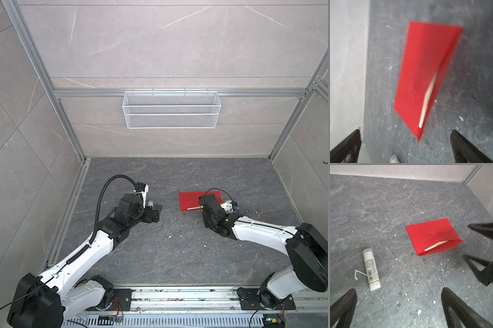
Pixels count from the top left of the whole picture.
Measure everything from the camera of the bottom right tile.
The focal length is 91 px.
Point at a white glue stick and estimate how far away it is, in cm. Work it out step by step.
Position in the image: (371, 269)
Opposite edges: (366, 249), (375, 289)
Apparent size = √((375 − 366)² + (289 − 249)²) = 41 px
True size ≈ 9.7 cm
Distance from the camera = focal length × true size / apparent size = 91 × 9.7 / 41 = 21.5 cm
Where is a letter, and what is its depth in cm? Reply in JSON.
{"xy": [435, 246], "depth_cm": 33.7}
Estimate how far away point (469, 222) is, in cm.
45.6
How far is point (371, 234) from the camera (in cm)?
29.3
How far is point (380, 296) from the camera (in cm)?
22.8
